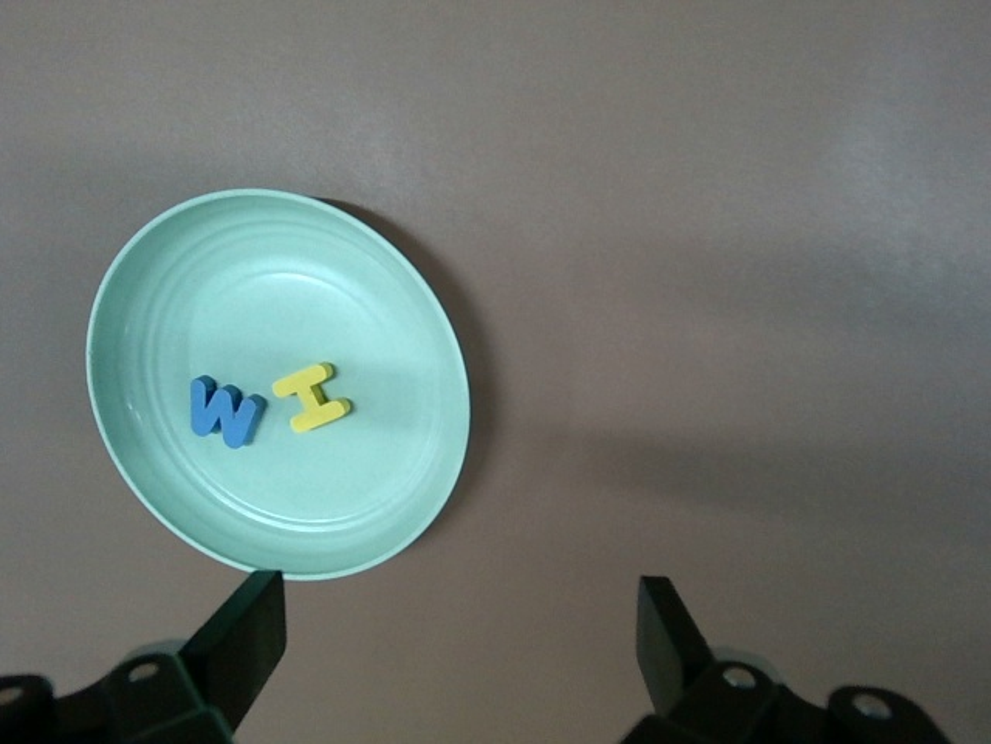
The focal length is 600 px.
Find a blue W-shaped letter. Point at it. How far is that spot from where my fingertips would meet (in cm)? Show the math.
Where the fingertips would meet: at (462, 605), depth ≈ 16.4 cm
Blue W-shaped letter: at (219, 409), depth ≈ 31.6 cm
Ahead = object depth − fingertip depth = 31.6 − 16.4 = 15.2 cm
Right of the fingertips ≈ -13.8 cm
Down from the fingertips ≈ -4.6 cm
Distance = √(ahead² + right² + down²) = √(15.2² + (-13.8)² + (-4.6)²) = 21.0 cm
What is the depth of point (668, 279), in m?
0.281
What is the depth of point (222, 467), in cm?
33.2
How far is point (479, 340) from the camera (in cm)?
30.0
